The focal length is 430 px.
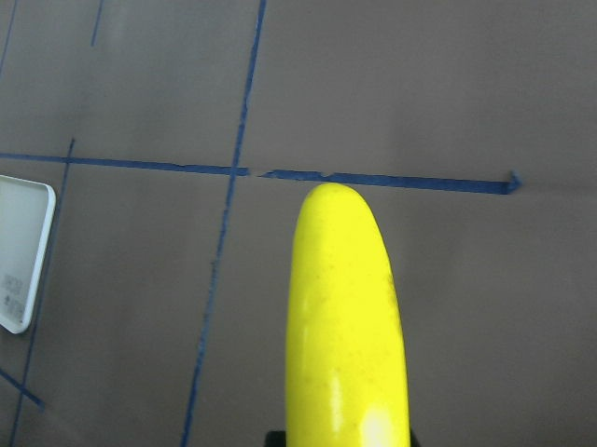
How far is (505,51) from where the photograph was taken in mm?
360

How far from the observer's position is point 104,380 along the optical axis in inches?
23.75

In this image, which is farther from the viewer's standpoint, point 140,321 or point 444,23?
point 140,321

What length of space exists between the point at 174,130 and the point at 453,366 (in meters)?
0.456

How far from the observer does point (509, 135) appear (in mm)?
348

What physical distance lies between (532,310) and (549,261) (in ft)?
0.128

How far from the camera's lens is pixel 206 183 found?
1.778 ft

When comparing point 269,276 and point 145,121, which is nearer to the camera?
point 269,276

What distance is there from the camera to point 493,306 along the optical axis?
33.7 cm

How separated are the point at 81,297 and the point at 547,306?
629 mm

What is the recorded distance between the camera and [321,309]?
5.01 inches

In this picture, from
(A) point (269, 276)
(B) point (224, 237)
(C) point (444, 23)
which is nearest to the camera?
(C) point (444, 23)

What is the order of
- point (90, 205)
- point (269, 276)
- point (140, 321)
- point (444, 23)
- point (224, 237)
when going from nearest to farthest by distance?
point (444, 23), point (269, 276), point (224, 237), point (140, 321), point (90, 205)

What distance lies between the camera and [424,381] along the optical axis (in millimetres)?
359

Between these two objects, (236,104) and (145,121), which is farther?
(145,121)

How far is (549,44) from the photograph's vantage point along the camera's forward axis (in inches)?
13.41

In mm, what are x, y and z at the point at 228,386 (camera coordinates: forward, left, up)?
(476, 79, -181)

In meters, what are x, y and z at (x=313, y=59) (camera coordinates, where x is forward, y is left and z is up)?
(0.474, -0.016, 0.179)

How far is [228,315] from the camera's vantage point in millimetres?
491

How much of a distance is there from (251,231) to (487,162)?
0.840 ft

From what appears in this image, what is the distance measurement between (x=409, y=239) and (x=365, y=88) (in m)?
0.161

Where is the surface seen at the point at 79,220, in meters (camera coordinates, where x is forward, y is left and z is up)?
(0.702, 0.358, 0.003)

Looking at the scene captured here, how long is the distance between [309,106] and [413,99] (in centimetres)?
11.8
